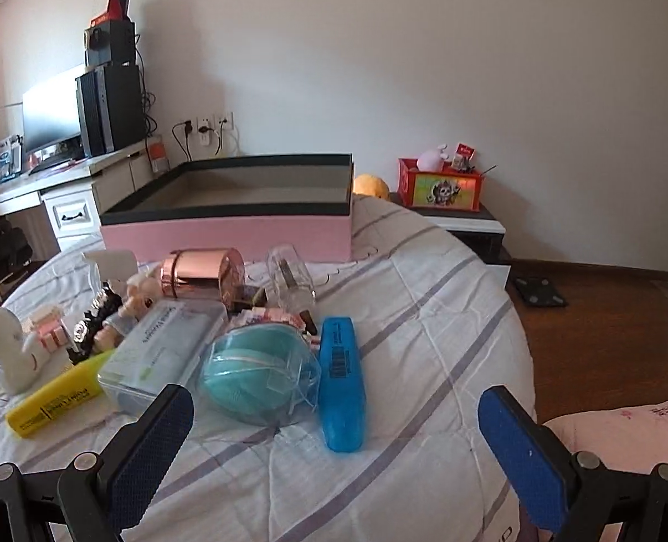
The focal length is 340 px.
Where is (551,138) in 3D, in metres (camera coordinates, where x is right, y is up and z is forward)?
(1.061, 0.667, 1.335)

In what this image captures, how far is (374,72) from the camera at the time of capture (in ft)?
4.135

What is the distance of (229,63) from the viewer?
4.053 ft

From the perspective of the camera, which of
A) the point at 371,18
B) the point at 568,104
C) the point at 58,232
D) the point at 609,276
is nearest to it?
the point at 58,232

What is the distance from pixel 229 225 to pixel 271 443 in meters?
0.214

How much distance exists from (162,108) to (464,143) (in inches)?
55.04

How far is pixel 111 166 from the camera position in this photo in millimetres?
1039

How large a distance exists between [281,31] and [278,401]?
4.881ft

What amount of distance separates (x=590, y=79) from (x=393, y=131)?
111.8 cm

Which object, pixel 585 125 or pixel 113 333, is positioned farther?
pixel 585 125

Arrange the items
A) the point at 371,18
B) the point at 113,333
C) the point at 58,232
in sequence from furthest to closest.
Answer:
the point at 371,18, the point at 58,232, the point at 113,333

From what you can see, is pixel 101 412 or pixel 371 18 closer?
pixel 101 412

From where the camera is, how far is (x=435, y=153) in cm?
128.5

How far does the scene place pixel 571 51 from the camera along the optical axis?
109.6 centimetres

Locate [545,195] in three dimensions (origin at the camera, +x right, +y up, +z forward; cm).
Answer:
(107.8, 40.5, 148.0)

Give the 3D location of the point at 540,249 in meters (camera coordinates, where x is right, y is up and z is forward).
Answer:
(1.133, 0.131, 1.633)

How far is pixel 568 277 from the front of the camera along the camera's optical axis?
1.662 m

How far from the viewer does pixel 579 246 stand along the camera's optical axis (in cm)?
160.4

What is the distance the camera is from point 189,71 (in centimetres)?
123.9

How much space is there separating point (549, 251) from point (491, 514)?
74.88 inches

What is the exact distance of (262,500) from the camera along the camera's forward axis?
5.17 inches

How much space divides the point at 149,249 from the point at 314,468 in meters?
0.292

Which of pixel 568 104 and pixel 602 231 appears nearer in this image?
pixel 568 104
